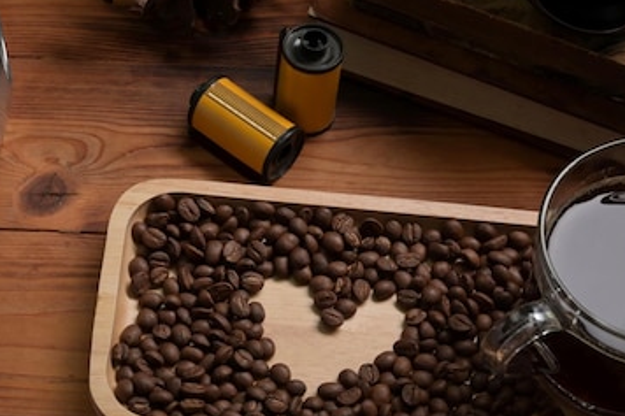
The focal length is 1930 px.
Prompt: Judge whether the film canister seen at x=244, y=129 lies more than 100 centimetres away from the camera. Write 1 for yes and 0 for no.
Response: 0

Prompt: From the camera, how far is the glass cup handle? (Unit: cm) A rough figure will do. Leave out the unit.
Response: 65

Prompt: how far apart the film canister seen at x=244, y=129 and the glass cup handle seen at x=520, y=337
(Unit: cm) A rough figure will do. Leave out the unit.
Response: 15

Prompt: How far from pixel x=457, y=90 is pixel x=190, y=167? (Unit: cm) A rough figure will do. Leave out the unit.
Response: 11

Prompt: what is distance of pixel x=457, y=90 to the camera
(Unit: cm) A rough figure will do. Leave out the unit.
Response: 76

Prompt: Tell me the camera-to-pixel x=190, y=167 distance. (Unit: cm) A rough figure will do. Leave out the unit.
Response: 76

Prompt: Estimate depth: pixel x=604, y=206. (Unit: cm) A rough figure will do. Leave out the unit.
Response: 68

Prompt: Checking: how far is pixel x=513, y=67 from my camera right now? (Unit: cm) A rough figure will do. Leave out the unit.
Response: 75

